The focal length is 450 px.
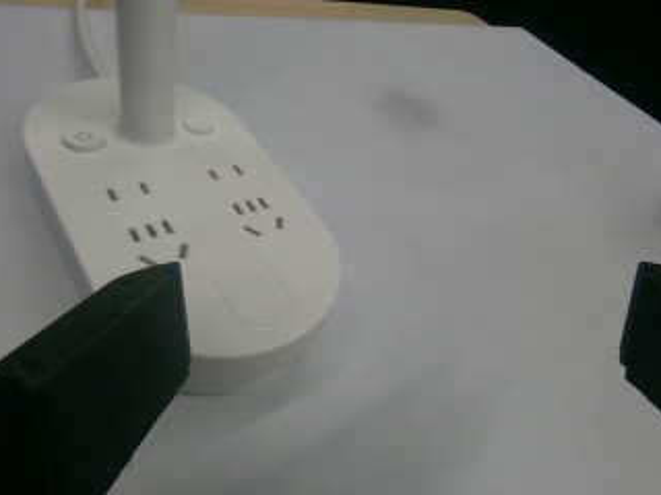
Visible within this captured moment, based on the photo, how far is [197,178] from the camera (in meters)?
0.207

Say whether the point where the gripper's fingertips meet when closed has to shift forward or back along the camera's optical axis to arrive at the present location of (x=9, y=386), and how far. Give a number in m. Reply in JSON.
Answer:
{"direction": "back", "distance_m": 0.056}

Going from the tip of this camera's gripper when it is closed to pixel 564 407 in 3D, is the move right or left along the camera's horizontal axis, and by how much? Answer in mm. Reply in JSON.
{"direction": "right", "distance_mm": 98}

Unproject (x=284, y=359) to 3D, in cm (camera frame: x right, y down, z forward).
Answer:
(-1.7, 4.2, 16.7)

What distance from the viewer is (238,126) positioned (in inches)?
9.53

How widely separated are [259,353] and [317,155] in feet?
0.556

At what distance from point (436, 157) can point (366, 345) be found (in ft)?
0.600

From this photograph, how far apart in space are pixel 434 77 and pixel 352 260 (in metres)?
0.278

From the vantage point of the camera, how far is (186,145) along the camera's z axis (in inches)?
8.68

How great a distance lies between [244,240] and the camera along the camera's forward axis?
0.190 m

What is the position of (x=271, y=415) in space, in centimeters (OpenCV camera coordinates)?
(-2.3, 6.5, 17.5)

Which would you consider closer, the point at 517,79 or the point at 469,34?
the point at 517,79

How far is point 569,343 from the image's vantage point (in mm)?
244

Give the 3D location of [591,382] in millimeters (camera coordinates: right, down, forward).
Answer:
(140, 72, 229)

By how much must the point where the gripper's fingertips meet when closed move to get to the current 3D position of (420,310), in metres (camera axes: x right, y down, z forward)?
(0.028, 0.026, 0.119)

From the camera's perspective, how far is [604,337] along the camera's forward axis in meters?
0.255

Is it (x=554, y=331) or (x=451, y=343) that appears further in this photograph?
(x=554, y=331)

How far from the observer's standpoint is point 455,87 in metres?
0.435

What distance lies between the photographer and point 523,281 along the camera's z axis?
267mm

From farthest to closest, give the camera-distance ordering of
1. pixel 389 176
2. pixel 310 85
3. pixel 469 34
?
pixel 469 34 > pixel 310 85 > pixel 389 176

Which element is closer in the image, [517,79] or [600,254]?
[600,254]

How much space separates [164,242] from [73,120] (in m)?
0.084

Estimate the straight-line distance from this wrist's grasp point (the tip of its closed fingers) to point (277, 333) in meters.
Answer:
0.069

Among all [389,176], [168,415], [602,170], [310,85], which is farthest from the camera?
[602,170]

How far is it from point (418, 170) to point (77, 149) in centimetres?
20.9

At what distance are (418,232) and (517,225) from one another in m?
0.085

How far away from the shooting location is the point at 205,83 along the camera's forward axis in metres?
0.317
